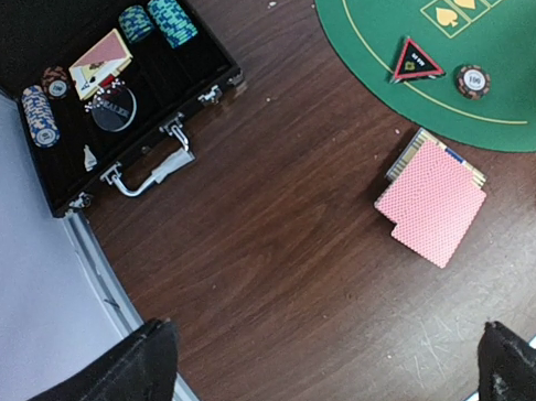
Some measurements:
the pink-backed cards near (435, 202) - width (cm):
9
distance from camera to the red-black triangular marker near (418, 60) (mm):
418
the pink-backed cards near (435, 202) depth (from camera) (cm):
35
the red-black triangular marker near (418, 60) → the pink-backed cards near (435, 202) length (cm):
17
